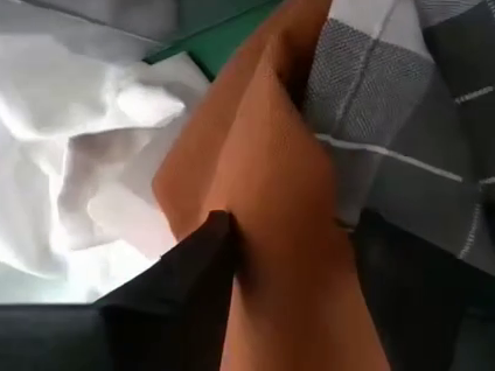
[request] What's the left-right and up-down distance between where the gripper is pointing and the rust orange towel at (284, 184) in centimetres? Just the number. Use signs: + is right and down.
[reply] (-0.3, -1.7)
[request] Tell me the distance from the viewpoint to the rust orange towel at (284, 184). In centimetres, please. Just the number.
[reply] 9.7
